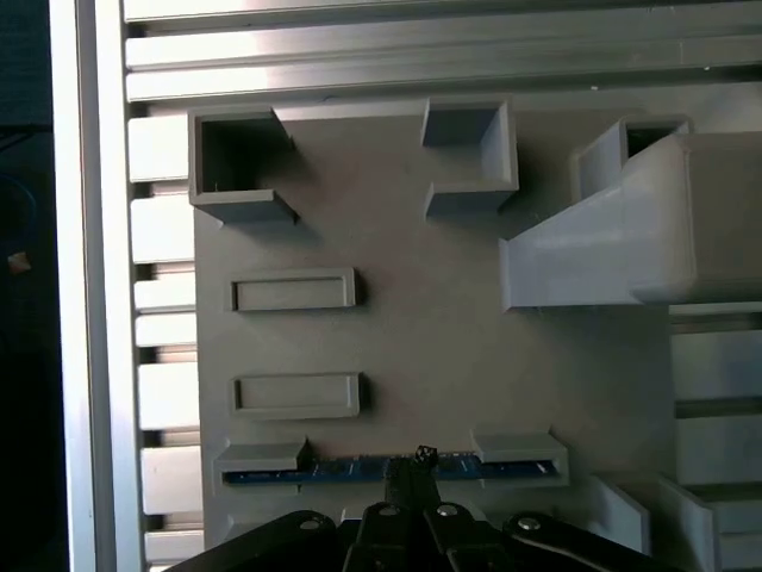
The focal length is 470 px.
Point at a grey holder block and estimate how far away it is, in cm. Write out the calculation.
Location: (298, 288)
Edge pixels: (226, 292), (355, 287)
Size in pixels = √((355 - 226)² + (292 - 287)²) = 129 px
Physical size ≈ 5.7 cm
Distance from the camera = focal length · physical size / size in pixels = 470 · 5.7 / 129 = 20.8 cm
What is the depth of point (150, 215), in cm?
22.5
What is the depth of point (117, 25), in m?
0.229
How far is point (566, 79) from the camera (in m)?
0.224
